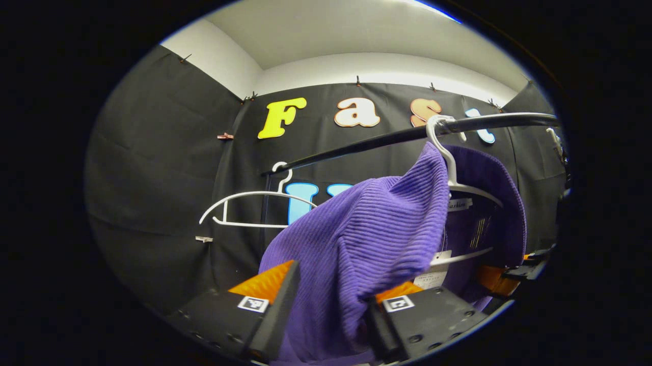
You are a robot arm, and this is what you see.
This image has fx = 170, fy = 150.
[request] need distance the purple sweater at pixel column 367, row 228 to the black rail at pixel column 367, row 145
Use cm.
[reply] 15.6 centimetres
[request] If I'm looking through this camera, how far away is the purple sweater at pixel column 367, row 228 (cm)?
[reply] 9.6 centimetres
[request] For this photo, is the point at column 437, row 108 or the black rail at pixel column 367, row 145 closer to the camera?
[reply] the black rail at pixel column 367, row 145
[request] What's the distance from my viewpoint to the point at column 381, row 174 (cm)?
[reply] 62.4 centimetres
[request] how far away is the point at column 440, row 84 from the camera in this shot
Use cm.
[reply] 62.9 centimetres
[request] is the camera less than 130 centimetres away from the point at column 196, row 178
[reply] yes
